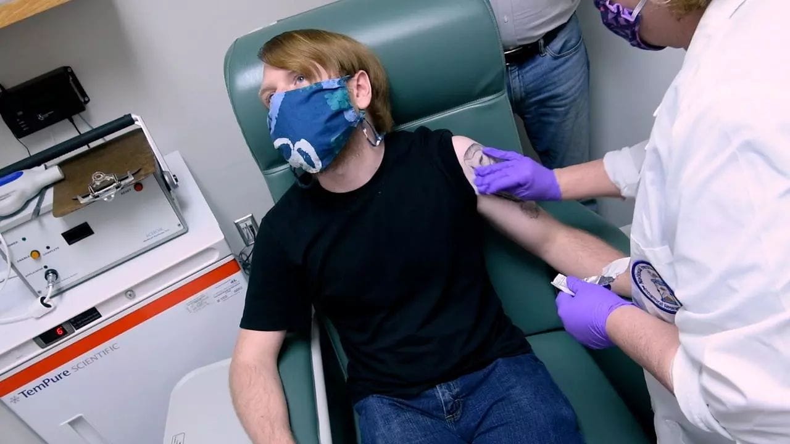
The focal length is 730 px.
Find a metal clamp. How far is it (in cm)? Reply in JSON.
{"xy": [105, 186], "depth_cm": 137.3}
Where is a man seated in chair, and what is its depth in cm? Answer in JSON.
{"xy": [391, 264], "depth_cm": 129.6}
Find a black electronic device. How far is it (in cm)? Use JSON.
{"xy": [66, 328], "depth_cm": 144.7}
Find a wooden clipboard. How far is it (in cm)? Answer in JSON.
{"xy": [104, 163], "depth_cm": 145.9}
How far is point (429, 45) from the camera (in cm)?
131.4
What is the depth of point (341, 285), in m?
1.296
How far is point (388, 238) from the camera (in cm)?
129.5
